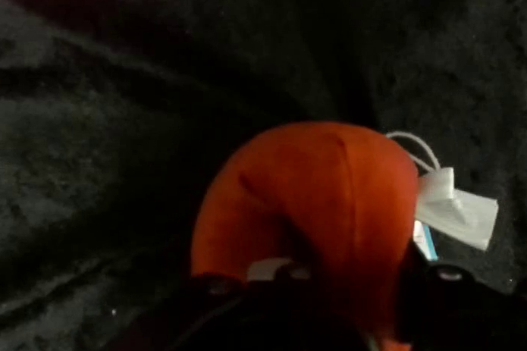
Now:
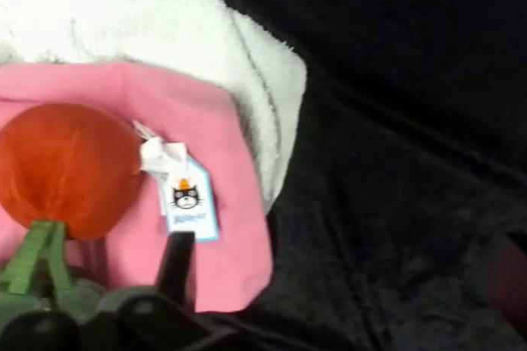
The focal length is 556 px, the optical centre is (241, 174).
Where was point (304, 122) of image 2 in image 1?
out of view
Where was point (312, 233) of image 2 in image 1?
out of view
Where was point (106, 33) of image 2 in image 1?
out of view
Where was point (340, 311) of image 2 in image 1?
[285, 60]
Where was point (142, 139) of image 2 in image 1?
out of view
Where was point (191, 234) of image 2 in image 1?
moved
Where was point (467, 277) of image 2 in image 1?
[516, 28]
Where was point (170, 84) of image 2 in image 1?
out of view
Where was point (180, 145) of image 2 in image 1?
out of view
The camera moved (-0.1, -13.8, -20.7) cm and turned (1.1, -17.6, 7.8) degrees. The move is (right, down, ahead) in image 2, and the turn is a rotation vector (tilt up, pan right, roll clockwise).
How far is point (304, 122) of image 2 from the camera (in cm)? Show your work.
In image 1: out of view, so can't triangulate
Estimated depth ≈ 36.0 cm
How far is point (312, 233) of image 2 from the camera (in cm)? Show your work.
In image 1: out of view, so can't triangulate
Estimated depth ≈ 37.7 cm
